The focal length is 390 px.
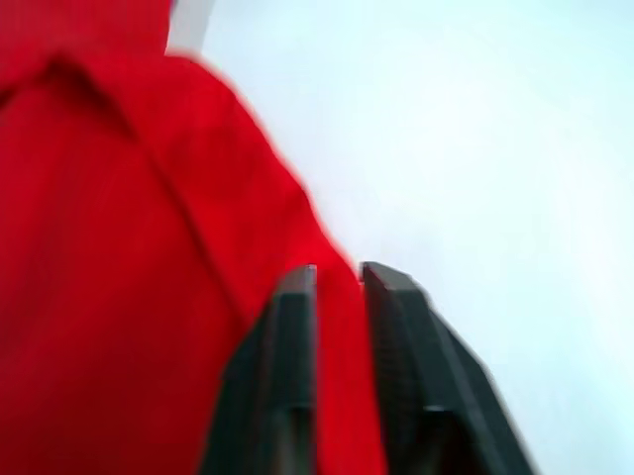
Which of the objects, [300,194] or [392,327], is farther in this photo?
[300,194]

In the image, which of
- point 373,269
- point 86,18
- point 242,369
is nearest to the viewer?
point 242,369

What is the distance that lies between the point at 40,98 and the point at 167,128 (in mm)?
58

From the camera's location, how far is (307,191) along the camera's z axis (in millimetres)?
179

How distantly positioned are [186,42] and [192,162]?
106 millimetres

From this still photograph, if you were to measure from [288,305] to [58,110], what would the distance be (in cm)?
16.5

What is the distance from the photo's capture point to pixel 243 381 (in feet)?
0.211

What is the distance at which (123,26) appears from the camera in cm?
21.5

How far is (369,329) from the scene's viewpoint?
0.298 feet

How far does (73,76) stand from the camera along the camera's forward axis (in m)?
0.181

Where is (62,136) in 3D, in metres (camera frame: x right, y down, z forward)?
(-0.112, -0.044, 0.168)

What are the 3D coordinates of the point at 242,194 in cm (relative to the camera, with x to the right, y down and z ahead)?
(-3.3, -1.8, 17.2)

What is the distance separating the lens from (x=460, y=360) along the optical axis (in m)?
0.065

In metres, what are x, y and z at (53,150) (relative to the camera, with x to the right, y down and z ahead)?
(-0.113, -0.037, 0.164)

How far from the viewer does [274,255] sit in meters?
0.154

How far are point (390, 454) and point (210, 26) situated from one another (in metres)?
0.257

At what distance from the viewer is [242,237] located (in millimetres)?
158

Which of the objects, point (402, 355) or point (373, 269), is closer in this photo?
point (402, 355)

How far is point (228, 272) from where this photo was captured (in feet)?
0.479

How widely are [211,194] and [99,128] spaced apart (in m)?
0.062

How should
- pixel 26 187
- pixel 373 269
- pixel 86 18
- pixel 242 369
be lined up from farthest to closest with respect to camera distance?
pixel 86 18 → pixel 26 187 → pixel 373 269 → pixel 242 369

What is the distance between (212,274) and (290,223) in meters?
0.040

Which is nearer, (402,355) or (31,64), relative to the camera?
(402,355)
